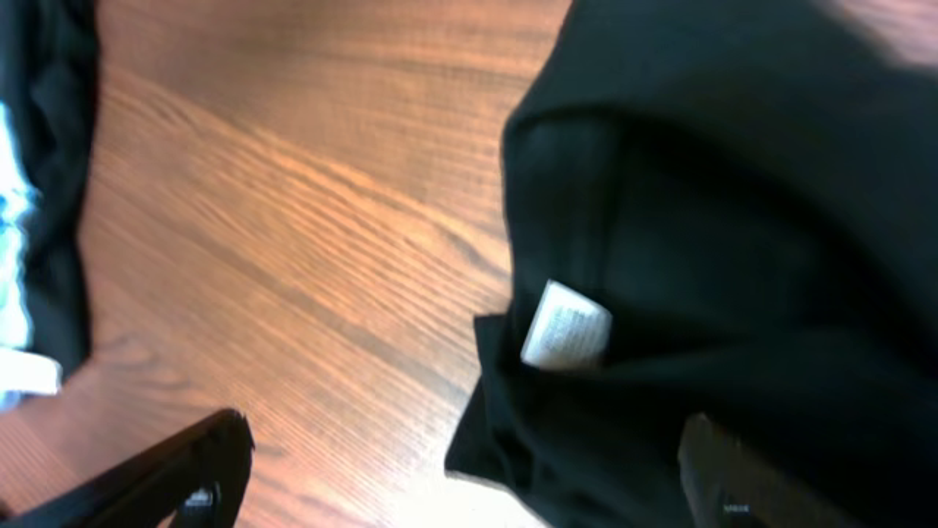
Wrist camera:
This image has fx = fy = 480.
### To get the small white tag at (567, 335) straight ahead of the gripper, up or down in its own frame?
down

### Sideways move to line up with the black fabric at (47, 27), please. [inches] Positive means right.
-10.6

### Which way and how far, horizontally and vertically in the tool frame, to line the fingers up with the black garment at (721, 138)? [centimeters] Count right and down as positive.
9.8, -3.9

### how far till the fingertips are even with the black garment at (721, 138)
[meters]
0.115

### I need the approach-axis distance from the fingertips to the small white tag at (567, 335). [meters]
0.094

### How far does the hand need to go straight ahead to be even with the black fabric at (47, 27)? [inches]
10.4

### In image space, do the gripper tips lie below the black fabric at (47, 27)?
yes

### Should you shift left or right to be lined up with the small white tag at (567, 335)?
right

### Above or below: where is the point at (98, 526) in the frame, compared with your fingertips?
below

